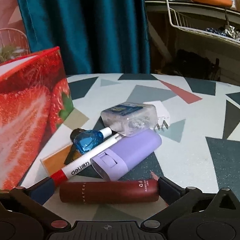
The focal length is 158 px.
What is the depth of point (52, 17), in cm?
36.8
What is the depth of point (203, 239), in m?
0.041
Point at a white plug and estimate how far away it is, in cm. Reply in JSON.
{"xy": [162, 116], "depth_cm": 23.5}
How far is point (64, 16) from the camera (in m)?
0.360
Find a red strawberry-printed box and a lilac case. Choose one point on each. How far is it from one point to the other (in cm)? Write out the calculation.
Red strawberry-printed box: pixel (8, 128), depth ≈ 16.9 cm
Lilac case: pixel (128, 154), depth ≈ 18.6 cm
Gap across the image ≈ 15.1 cm
Depth gap = 18.6 − 16.9 = 1.7 cm
Straight-line distance = √(gap across the image² + depth gap²) = √(15.1² + 1.7²) = 15.2 cm
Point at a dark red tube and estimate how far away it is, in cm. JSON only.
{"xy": [109, 193], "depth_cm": 13.1}
